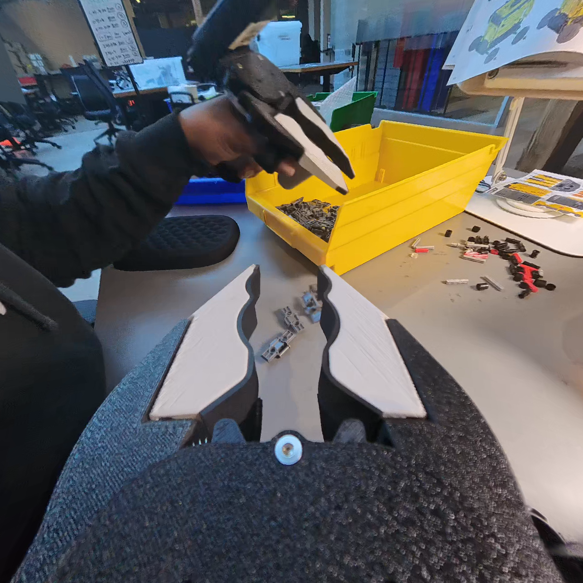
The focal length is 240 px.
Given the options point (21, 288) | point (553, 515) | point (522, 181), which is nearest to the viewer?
point (553, 515)

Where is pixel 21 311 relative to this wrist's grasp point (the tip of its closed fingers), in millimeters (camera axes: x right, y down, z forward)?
(-198, 29, 27)

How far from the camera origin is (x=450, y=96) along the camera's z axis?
12.803ft

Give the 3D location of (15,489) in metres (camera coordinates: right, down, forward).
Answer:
(-0.161, 0.115, 0.143)

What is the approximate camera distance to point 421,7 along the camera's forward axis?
3371 mm

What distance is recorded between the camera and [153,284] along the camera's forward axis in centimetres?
32.3

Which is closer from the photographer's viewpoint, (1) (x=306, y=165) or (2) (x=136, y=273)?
(1) (x=306, y=165)

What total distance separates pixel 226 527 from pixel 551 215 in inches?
20.04

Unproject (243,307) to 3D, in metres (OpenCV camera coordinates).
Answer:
(-0.019, 0.006, 0.099)

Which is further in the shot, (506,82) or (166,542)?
(506,82)

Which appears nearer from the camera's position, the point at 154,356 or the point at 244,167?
the point at 154,356

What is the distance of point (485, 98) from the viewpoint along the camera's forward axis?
3.768m

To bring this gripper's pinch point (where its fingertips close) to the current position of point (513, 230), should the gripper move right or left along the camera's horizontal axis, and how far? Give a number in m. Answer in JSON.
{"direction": "right", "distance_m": 0.305}

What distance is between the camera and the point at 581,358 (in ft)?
0.671

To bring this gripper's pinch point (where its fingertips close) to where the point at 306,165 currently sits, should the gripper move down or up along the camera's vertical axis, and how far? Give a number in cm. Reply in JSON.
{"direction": "up", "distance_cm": 11.3}

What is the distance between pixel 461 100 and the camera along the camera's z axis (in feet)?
12.879

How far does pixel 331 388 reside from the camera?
0.235 feet

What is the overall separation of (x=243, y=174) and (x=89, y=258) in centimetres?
21.3

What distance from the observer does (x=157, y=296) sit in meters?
0.306

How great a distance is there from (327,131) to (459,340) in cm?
25.5

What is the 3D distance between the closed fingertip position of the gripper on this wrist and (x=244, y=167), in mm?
192

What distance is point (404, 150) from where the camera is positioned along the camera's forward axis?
1.433ft

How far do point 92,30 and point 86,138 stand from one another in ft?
12.462

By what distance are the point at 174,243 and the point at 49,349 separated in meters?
0.201

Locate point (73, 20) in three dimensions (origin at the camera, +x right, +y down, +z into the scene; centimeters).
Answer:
(-363.4, -451.4, 407.4)

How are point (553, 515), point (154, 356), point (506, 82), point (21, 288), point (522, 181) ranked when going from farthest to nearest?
1. point (522, 181)
2. point (506, 82)
3. point (21, 288)
4. point (553, 515)
5. point (154, 356)

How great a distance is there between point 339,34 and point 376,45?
0.922 m
